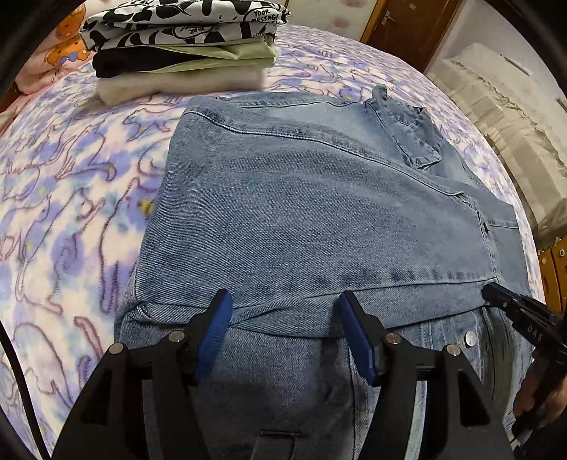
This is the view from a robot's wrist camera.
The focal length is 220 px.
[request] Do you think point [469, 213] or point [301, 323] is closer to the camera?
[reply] point [301, 323]
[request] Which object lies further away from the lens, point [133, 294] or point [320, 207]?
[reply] point [320, 207]
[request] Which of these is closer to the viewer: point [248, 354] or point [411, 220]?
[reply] point [248, 354]
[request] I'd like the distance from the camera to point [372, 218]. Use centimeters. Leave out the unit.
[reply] 16.0
